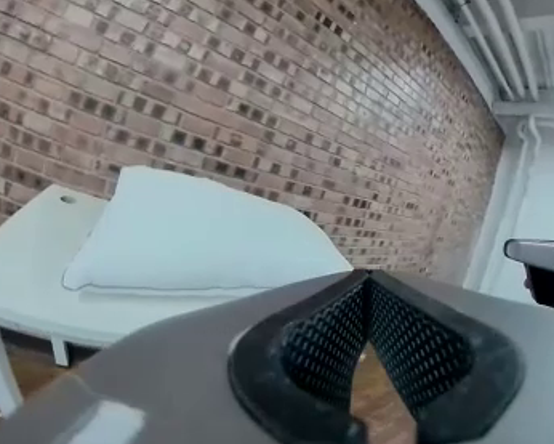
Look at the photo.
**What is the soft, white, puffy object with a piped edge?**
A pillow or cushion.

**Find the depth of pixel (x=324, y=170).**
approx. 117 centimetres

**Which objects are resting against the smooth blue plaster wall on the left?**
The wall is actually brick.

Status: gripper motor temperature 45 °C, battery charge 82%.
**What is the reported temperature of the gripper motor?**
The reported gripper motor temperature is 45 °C.

**Out of pixel (x=418, y=66) and the cushion located at (x=192, y=236), which one is the farther away?**
pixel (x=418, y=66)

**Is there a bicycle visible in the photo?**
No, there is no bicycle visible in the photo.

